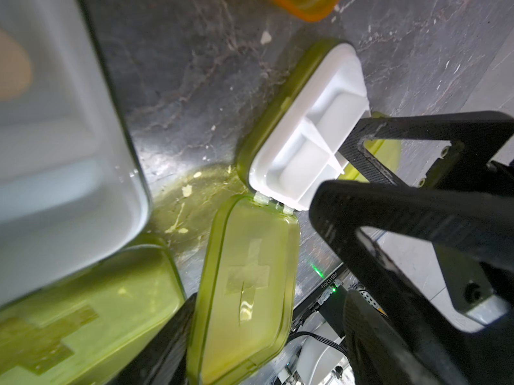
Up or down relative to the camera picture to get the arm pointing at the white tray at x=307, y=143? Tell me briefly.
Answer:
Up, in its own frame.
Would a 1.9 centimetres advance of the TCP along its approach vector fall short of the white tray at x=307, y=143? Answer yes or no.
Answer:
yes
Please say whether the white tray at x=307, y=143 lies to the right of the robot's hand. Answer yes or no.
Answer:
yes
